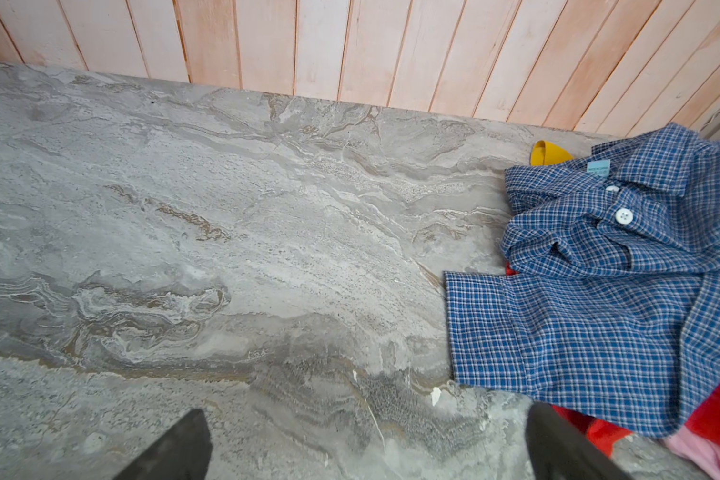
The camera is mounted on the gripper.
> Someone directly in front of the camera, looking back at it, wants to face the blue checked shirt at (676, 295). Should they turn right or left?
Left.
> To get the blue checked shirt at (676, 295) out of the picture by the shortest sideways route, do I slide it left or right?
Right.
